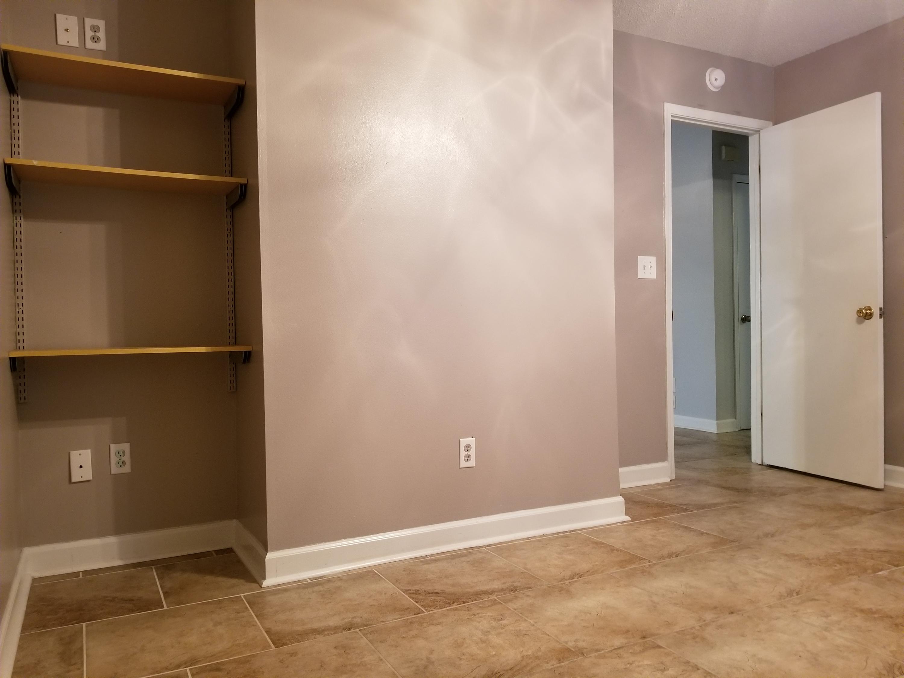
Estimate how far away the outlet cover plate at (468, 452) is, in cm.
271.9
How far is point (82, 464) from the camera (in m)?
2.524
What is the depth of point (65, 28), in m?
2.496
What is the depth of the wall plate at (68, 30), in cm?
250.2
